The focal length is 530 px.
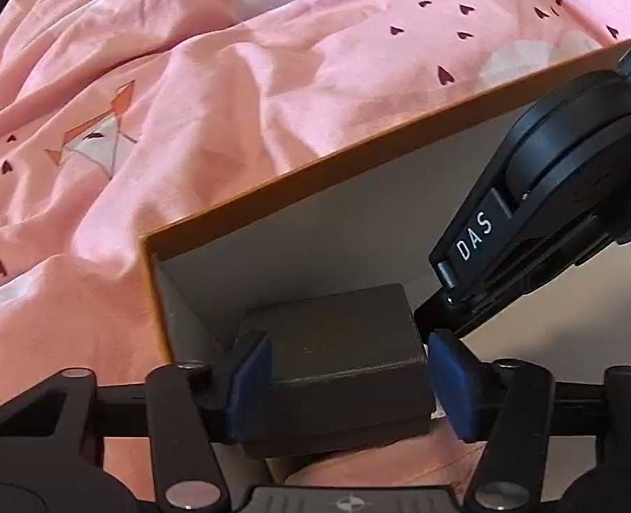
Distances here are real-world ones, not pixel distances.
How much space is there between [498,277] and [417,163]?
0.257 feet

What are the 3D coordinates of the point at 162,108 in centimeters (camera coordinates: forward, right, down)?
(34.4, -10.5, -10.0)

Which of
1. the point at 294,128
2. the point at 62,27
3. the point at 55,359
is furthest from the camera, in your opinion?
the point at 62,27

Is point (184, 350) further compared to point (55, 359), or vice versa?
point (55, 359)

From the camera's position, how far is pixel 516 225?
0.114 metres

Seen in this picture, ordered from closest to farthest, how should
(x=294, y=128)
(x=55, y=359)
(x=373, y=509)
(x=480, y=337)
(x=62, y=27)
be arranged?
(x=373, y=509) → (x=55, y=359) → (x=480, y=337) → (x=294, y=128) → (x=62, y=27)

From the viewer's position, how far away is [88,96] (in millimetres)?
394

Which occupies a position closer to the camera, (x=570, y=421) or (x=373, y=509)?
(x=373, y=509)

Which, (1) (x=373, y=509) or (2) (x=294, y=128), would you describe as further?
(2) (x=294, y=128)

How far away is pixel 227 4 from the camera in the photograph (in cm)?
46.2

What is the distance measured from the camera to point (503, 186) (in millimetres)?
117

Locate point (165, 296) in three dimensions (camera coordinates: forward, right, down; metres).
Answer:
(0.178, -0.051, 0.014)

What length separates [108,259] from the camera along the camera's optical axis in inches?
10.55

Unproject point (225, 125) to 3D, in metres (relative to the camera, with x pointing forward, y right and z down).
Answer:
(0.325, -0.057, -0.081)

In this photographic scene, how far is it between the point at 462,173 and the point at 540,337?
9.3 cm

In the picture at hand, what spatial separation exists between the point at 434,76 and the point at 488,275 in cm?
21.4

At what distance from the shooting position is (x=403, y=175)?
0.207m

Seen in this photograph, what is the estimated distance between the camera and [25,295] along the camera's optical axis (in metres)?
0.232

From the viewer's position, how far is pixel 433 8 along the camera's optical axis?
0.359 m

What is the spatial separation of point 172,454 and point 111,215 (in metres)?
0.242

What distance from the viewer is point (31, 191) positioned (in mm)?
325

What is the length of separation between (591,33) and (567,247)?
295mm

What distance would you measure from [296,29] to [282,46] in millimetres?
30
